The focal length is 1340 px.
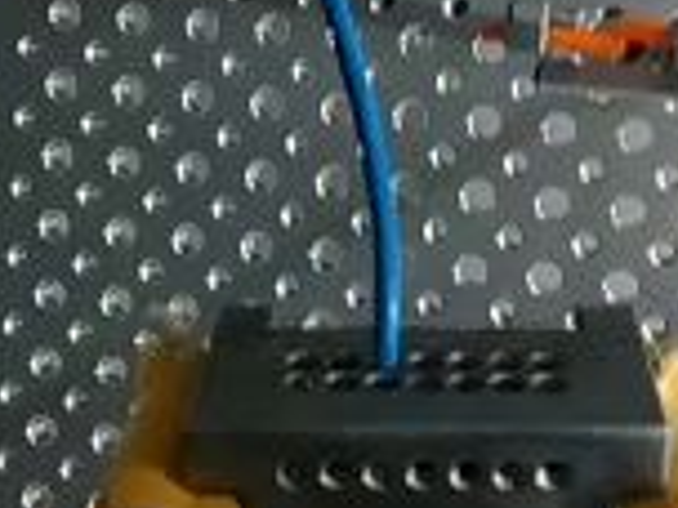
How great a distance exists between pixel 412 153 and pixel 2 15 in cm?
12.3

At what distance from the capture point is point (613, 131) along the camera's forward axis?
0.34m

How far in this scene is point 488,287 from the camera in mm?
357

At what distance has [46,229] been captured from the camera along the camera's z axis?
38.6 cm

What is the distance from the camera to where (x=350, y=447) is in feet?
0.37

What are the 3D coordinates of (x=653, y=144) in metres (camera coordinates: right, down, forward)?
(0.081, -0.028, 0.342)

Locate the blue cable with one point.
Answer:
[345,28]

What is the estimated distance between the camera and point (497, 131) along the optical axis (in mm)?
352

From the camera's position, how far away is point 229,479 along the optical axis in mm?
116

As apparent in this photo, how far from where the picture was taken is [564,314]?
353mm

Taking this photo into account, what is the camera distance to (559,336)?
12.5 centimetres

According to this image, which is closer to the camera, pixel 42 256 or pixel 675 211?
pixel 675 211

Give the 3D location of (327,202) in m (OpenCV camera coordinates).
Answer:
(-0.003, -0.014, 0.365)

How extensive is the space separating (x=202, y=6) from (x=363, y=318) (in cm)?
9.6

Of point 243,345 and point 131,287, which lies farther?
point 131,287

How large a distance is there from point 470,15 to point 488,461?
251mm

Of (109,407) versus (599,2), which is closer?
(599,2)

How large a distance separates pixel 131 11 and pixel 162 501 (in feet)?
0.91
